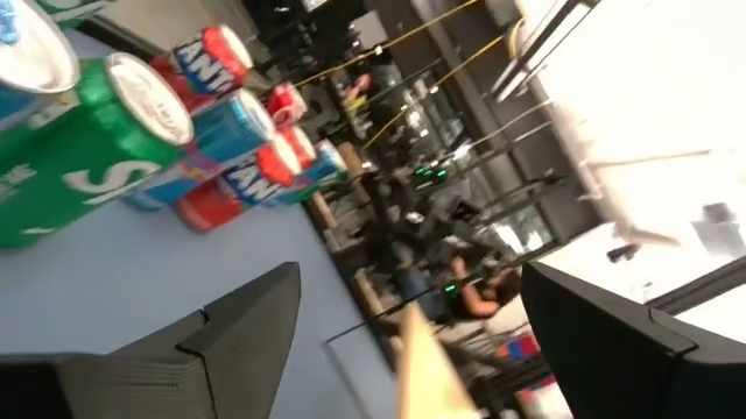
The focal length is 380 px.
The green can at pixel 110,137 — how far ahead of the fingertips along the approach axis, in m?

0.096 metres

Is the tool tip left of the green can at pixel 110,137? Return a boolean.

False

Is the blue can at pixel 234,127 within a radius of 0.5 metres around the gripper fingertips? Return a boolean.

True

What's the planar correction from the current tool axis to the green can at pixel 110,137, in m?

Left by 0.147 metres; up by 0.026 metres

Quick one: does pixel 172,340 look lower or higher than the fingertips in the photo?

Lower

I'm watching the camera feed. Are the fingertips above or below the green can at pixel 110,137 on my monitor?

Below

